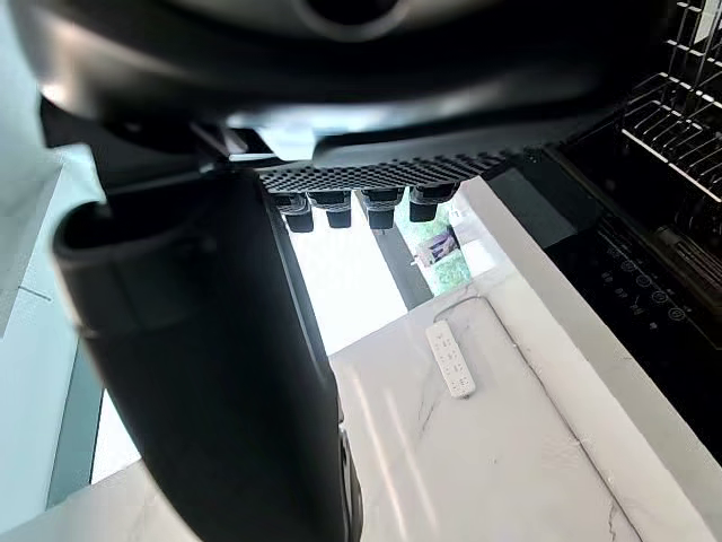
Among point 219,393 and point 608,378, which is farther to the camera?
point 608,378

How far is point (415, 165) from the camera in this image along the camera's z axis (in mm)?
70

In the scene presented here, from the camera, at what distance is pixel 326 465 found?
64 mm

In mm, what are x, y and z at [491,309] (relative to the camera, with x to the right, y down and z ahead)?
(338, 91, 929)

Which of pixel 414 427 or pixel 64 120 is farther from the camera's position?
pixel 414 427

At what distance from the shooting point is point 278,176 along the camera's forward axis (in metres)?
0.078

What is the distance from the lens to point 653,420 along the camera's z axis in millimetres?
326

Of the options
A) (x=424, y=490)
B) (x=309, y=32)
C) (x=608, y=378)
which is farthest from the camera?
(x=424, y=490)

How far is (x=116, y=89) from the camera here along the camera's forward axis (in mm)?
41

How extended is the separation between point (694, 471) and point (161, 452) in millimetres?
433

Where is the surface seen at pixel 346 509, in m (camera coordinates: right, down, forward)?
(-0.005, 0.050, 0.074)

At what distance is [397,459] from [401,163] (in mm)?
909

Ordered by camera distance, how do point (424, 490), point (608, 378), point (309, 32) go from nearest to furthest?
point (309, 32), point (608, 378), point (424, 490)

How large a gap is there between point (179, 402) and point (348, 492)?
0.048 metres

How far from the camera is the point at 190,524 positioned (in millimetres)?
58

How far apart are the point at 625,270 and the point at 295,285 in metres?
0.510

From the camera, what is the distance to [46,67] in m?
0.040

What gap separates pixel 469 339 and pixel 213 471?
0.928 metres

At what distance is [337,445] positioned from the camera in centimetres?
7.0

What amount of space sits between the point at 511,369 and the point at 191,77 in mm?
921

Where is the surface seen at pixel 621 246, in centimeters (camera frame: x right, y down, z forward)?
(33.7, -4.0, 45.1)

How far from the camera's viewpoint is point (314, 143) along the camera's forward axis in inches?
2.06

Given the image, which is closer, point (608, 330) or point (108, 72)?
point (108, 72)
